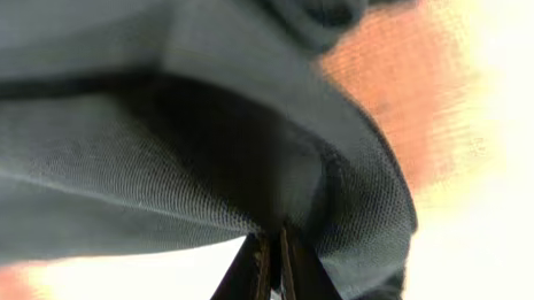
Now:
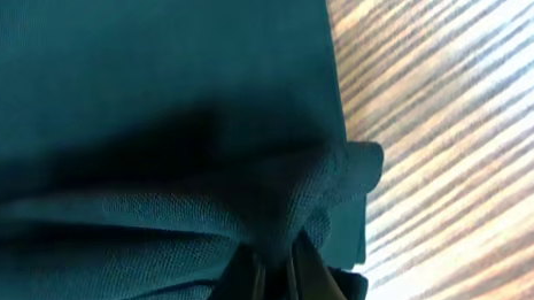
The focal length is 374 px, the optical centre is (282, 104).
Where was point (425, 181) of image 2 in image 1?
out of view
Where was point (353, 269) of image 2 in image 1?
out of view
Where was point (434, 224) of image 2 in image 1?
out of view
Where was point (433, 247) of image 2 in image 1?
out of view
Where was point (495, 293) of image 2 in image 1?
out of view
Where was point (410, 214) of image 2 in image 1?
out of view
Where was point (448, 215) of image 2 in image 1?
out of view
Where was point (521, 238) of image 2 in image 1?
out of view
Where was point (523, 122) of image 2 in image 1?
out of view
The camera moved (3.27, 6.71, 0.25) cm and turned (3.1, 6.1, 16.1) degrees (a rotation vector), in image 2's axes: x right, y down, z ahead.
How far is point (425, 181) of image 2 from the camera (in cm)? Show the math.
Same point in image 1: out of view, so can't triangulate
Estimated depth ≈ 15.3 cm
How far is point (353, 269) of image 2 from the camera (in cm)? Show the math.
Same point in image 1: out of view, so can't triangulate
Estimated depth ≈ 16.7 cm
